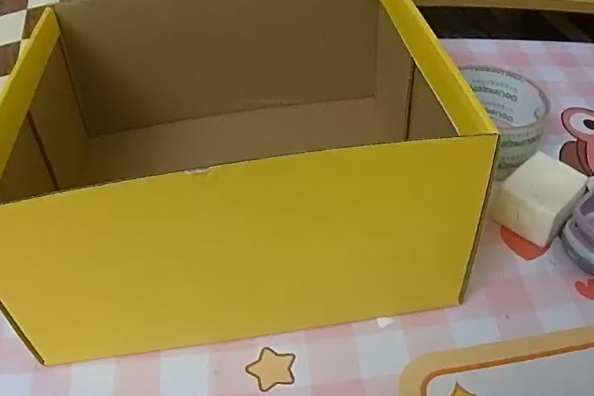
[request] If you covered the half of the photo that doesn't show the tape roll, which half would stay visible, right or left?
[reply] right
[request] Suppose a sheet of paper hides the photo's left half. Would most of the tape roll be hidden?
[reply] no
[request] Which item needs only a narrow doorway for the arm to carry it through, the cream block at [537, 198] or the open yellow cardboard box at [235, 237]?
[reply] the cream block
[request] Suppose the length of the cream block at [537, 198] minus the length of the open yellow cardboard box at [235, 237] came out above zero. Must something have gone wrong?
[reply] yes
